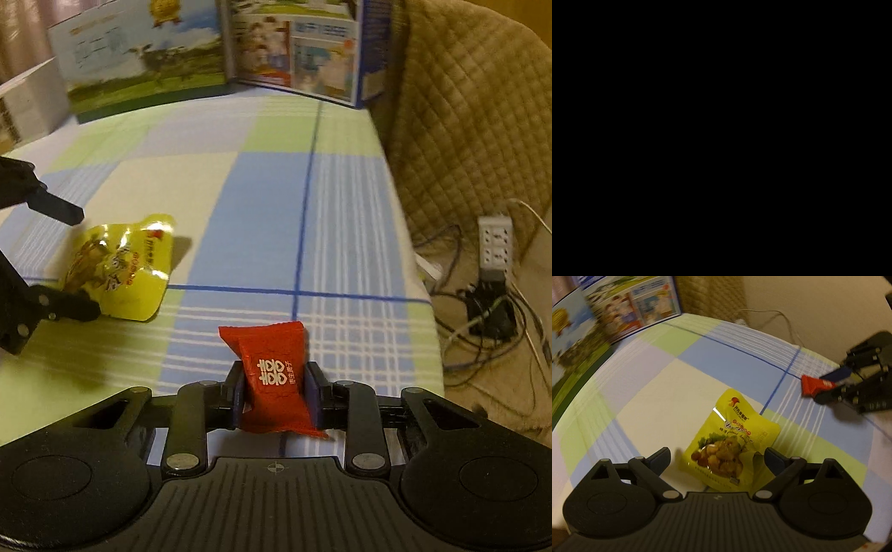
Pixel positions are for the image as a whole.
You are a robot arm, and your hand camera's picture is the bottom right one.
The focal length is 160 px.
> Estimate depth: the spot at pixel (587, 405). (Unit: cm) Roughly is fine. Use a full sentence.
The spot at pixel (587, 405) sits 23 centimeters from the camera.
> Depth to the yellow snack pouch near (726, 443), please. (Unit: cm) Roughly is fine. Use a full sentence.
The distance from the camera to the yellow snack pouch near (726, 443) is 15 centimeters.
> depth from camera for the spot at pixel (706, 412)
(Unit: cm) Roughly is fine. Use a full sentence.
The camera is separated from the spot at pixel (706, 412) by 19 centimeters.
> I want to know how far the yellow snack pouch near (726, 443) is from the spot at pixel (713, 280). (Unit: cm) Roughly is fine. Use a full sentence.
The 3D distance between the yellow snack pouch near (726, 443) and the spot at pixel (713, 280) comes to 62 centimeters.
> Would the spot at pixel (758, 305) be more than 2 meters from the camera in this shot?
no
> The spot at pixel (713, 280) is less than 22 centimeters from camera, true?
no
